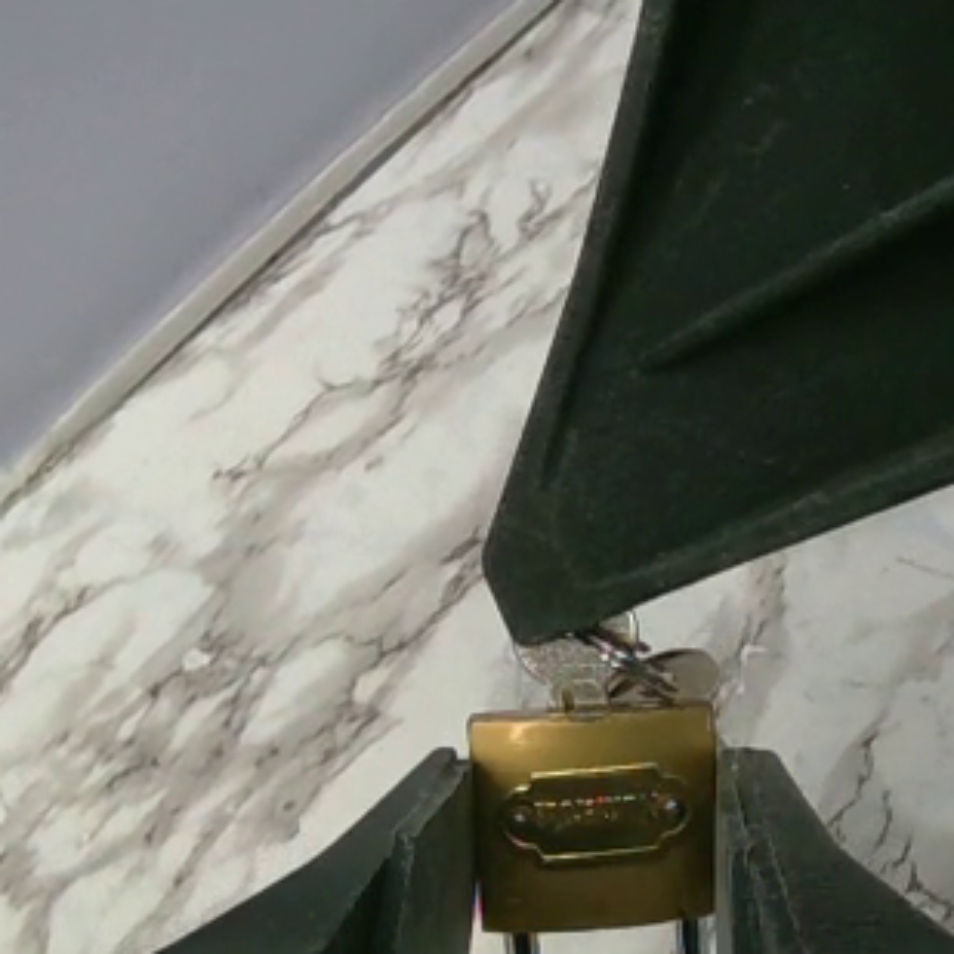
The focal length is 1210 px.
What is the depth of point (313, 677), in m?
0.384
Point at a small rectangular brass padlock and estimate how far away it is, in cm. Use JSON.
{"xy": [594, 798], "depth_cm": 14.2}
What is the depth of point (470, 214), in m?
0.486
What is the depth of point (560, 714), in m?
0.144
